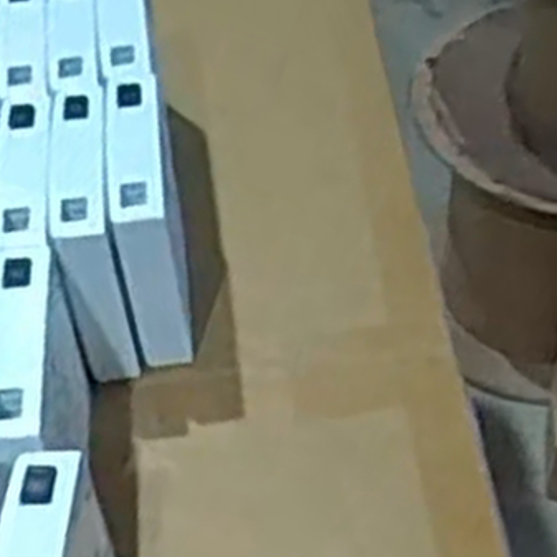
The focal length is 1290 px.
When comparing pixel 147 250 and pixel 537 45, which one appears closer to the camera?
pixel 147 250

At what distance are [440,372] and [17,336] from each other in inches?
6.90

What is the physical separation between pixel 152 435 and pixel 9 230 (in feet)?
0.328

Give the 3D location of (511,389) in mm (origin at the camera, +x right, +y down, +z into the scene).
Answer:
(255, 121, 1402)

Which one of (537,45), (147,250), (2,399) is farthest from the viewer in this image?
(537,45)

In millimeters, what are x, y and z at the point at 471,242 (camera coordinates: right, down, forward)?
(219, -41, 1456)

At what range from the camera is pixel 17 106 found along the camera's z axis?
0.526 m

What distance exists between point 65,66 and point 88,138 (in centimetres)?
4.8

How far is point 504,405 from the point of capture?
1393mm

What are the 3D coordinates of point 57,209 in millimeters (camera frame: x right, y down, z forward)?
(-83, -26, 490)

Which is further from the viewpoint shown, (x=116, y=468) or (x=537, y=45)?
(x=537, y=45)

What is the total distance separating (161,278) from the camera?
0.505 meters

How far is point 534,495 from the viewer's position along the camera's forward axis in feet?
4.392

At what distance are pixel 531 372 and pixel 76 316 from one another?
0.997 metres

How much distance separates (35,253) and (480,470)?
0.615 feet

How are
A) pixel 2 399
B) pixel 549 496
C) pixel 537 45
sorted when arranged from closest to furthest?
pixel 2 399, pixel 537 45, pixel 549 496

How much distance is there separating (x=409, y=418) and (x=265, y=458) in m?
0.059

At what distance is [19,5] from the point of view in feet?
1.871

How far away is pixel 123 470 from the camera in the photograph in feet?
1.666

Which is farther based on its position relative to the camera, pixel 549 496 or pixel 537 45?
pixel 549 496

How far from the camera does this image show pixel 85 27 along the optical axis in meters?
0.557

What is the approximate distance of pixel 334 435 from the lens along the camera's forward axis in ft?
1.669

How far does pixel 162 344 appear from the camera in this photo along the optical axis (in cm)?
52.9
